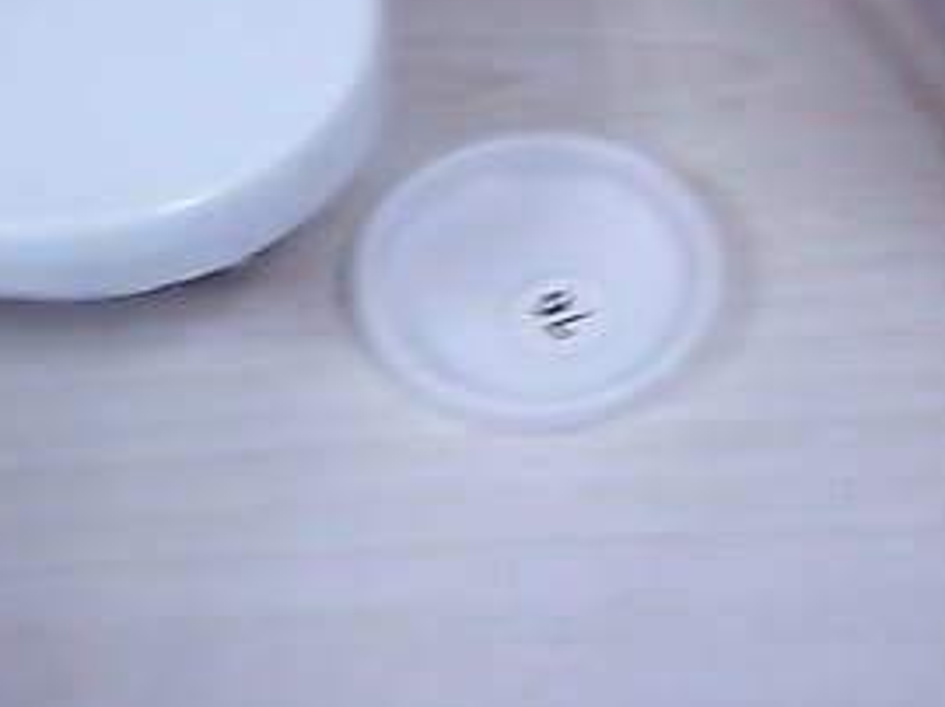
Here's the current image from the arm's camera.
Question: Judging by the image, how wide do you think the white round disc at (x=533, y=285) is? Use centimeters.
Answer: 7.2 cm

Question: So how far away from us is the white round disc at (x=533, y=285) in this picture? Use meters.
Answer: 0.304 m

